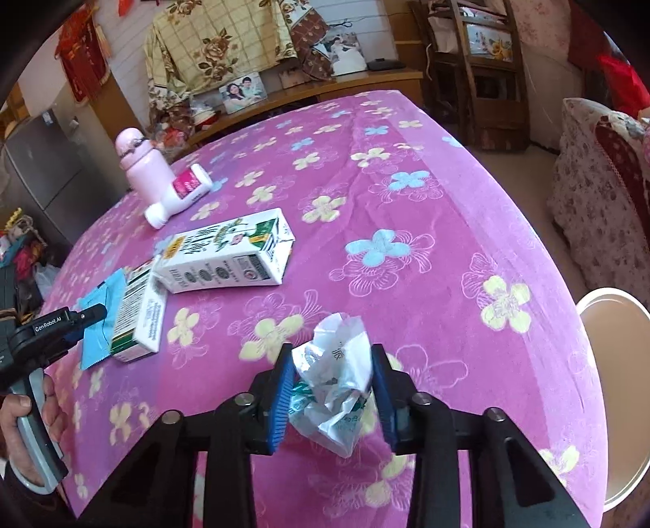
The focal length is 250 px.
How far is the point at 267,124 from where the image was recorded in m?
0.492

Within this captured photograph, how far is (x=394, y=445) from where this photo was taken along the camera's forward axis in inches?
2.53

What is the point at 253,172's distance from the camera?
317 millimetres

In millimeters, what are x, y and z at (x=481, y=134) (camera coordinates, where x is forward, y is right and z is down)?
(859, 732, -735)

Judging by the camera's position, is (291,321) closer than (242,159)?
Yes

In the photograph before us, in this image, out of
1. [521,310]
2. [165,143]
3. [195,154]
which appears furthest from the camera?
[165,143]

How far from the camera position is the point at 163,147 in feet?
3.429

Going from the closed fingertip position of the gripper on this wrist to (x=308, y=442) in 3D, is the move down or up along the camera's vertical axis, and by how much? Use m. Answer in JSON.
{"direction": "down", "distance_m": 0.042}

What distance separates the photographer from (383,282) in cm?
15.4

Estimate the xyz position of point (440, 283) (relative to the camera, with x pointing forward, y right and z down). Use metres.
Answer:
(0.142, 0.069, -0.003)

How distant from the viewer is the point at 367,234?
18.3cm

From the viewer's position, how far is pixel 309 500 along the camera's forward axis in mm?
91

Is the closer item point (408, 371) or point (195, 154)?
point (408, 371)

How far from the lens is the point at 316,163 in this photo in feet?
0.908

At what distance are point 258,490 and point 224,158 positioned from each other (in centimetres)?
50.5

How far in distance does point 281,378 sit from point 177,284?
5.91 inches

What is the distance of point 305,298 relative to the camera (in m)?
0.163

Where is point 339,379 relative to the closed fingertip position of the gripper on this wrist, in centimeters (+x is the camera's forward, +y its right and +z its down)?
(-2.8, 0.4, 0.2)

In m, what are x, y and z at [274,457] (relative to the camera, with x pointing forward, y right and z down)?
(0.108, -0.028, 0.089)

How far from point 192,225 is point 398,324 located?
27.7 cm

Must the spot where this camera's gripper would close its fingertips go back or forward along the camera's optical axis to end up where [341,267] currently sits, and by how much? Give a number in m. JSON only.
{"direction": "forward", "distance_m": 0.041}

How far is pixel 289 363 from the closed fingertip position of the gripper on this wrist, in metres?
0.031

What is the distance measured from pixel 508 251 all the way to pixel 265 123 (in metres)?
0.600

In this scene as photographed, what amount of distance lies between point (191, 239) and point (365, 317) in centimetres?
15.1

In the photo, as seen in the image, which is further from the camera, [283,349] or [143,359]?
[143,359]

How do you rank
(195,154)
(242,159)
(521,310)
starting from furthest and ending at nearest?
(195,154) → (242,159) → (521,310)

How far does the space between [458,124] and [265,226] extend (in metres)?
1.329
